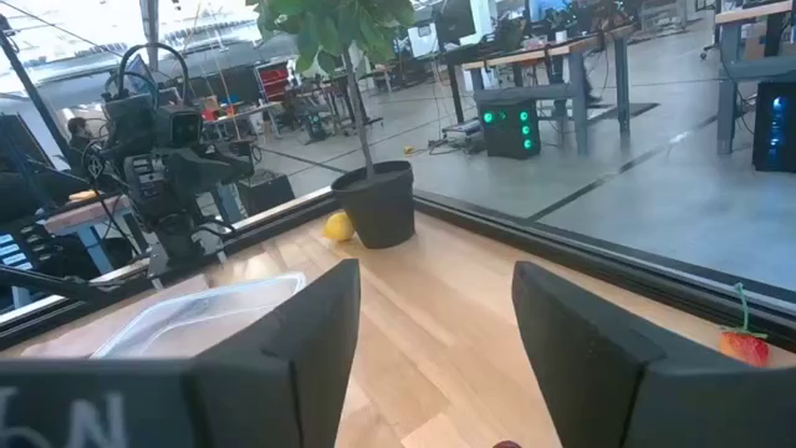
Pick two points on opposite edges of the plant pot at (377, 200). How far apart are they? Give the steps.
Physical size ≈ 9.1 cm
Edges: (348, 215), (411, 196)
Apparent size = √((411 - 348)² + (215 - 196)²) = 66 px
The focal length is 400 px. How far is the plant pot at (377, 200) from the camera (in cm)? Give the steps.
Depth = focal length · physical size / apparent size = 400 · 9.1 / 66 = 55.2 cm
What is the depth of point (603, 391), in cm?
6.7
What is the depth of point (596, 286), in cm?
37.8
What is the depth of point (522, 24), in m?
3.02
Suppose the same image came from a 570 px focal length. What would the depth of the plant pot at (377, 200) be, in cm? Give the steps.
Depth = focal length · physical size / apparent size = 570 · 9.1 / 66 = 78.6 cm
